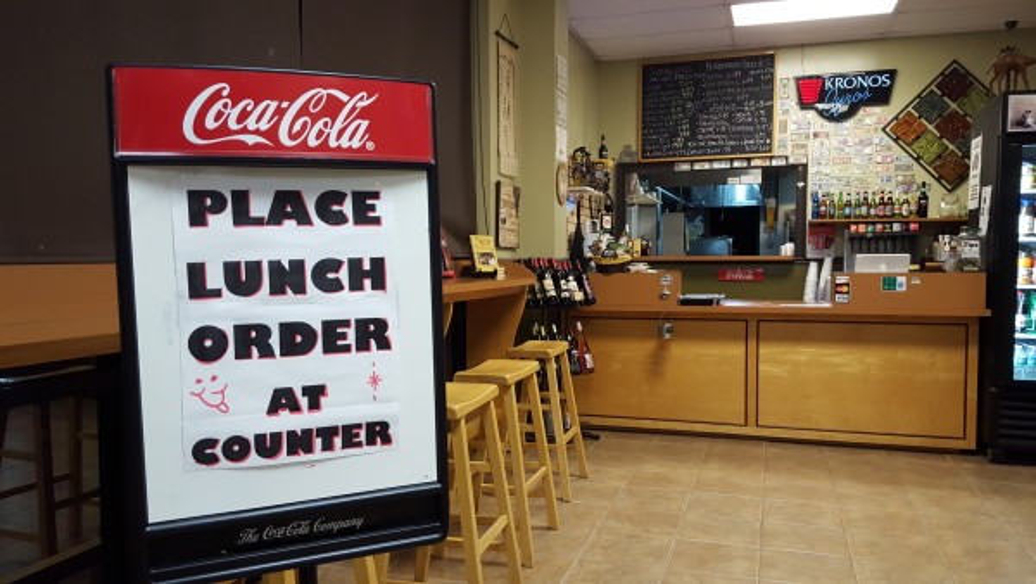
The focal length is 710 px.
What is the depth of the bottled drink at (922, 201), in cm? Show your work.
Opposite edges: (924, 181), (921, 218)
Actual size ≈ 30.3 cm
Size in the image = √((924 − 921)² + (218 − 181)²) = 37 px
Distance = focal length × actual size ÷ size in the image = 710 × 30.3 ÷ 37 = 581.4 cm
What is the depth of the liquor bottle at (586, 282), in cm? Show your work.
Opposite edges: (580, 260), (589, 305)
Actual size ≈ 28.3 cm
Size in the image = √((589 − 580)² + (305 − 260)²) = 46 px
Distance = focal length × actual size ÷ size in the image = 710 × 28.3 ÷ 46 = 436.8 cm
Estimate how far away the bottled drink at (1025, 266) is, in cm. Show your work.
Opposite edges: (1027, 247), (1026, 285)
Actual size ≈ 21.0 cm
Size in the image = √((1027 − 1026)² + (285 − 247)²) = 38 px
Distance = focal length × actual size ÷ size in the image = 710 × 21.0 ÷ 38 = 392.4 cm
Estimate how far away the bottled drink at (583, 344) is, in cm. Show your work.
Opposite edges: (579, 320), (589, 373)
Actual size ≈ 31.8 cm
Size in the image = √((589 − 579)² + (373 − 320)²) = 54 px
Distance = focal length × actual size ÷ size in the image = 710 × 31.8 ÷ 54 = 418.1 cm
